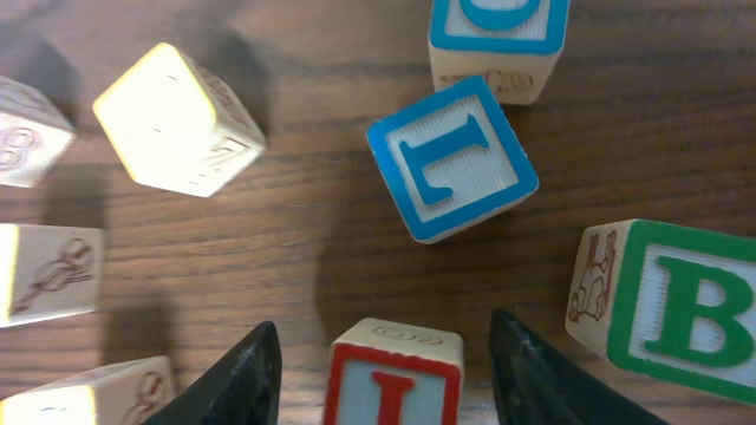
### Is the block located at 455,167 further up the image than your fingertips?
yes

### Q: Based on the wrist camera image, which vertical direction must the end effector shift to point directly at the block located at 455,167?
up

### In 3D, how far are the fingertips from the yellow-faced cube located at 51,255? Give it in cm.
10.8

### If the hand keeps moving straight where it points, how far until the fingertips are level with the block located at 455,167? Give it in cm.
1.0

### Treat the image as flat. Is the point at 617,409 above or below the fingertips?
below

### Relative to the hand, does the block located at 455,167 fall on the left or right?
right

